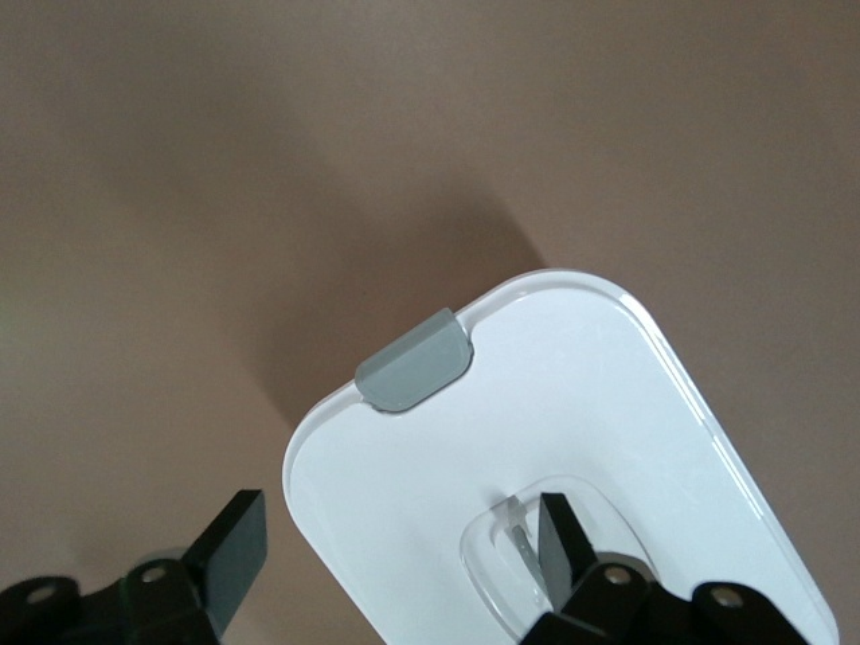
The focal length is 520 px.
Right now, the grey latch is 5in from the gripper tips.
Seen from the hand camera, aiming at the lid calls for a shift up.
The distance between the lens and the lid is 11in.
Relative to the end effector, the lid falls on the right.
